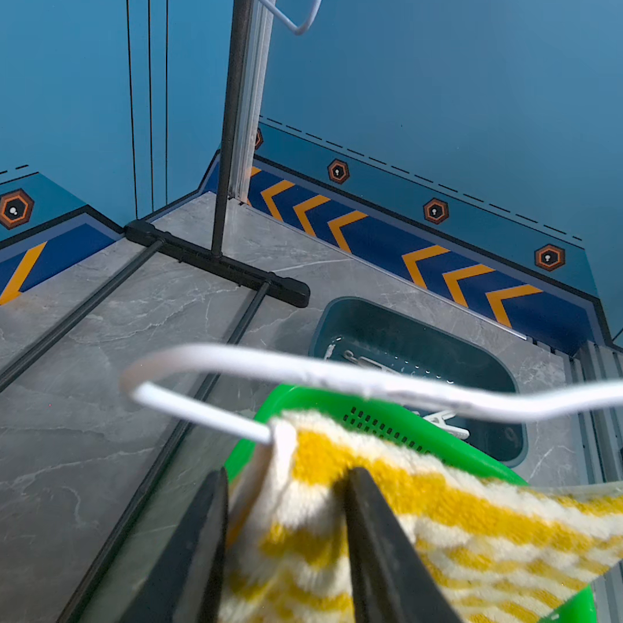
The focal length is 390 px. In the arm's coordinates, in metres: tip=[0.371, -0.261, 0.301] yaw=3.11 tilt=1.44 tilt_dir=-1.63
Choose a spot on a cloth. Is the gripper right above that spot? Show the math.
Cloth: at (512, 546)
Going straight down, the gripper lands at: (291, 489)
Error right in the image: about 0.067 m
Error up in the image: about -0.001 m
Image right, in the arm's axes = (cos(yaw), sin(yaw)) = (cos(3.11), sin(3.11)) = (-1.000, 0.032)
Image up, in the arm's axes = (-sin(yaw), cos(yaw)) = (-0.032, -1.000)
Move = error right * image right + error up * image up = 0.067 * (-1.000, 0.032) + (-0.001) * (-0.032, -1.000) = (-0.067, 0.003) m
New position = tip + move = (0.371, -0.261) + (-0.067, 0.003) = (0.304, -0.258) m
Distance to move = sqrt((-0.067)^2 + 0.003^2) = 0.067 m
Lined up (within 0.02 m)? 0.067 >= 0.02, so no
